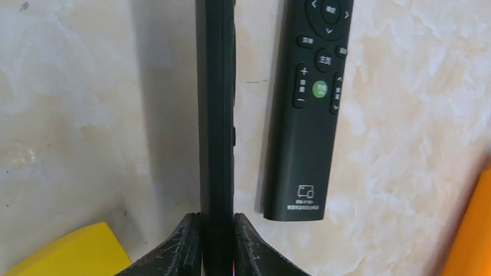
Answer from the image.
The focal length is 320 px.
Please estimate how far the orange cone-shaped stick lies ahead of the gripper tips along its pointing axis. ~2.1 inches
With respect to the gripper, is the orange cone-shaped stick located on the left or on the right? Right
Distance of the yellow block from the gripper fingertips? ~2.5 inches
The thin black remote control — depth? ~4.1 inches
